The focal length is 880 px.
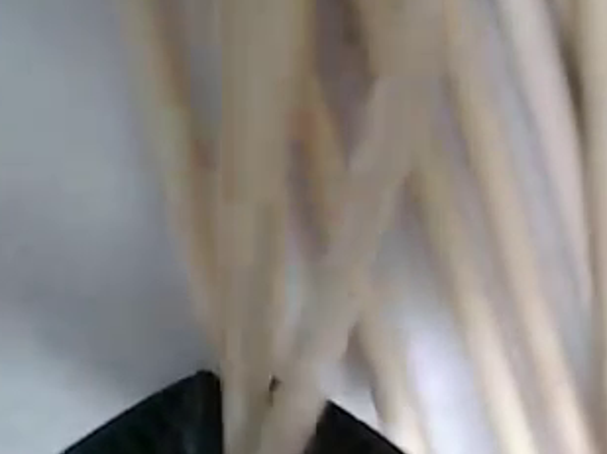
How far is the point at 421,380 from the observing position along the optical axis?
0.437 ft

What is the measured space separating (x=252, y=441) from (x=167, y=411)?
0.049 ft

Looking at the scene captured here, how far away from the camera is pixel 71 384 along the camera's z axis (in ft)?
0.394

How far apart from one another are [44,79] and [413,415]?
0.236 feet

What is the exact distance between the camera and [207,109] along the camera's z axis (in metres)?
0.119

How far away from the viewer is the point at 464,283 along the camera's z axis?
0.131m

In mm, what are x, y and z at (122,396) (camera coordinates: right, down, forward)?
(-25, 24, 121)

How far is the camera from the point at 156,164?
117mm

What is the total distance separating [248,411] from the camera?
0.126m

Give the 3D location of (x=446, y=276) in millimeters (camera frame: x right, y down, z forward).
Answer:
(21, 7, 131)

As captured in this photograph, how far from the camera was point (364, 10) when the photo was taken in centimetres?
12.3

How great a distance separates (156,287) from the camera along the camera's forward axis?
12.0 cm
